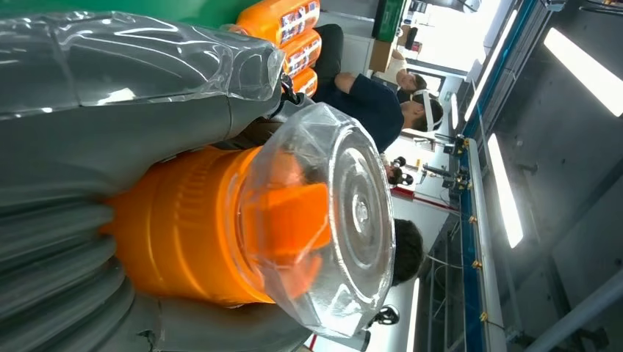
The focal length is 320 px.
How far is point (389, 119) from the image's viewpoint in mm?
1317

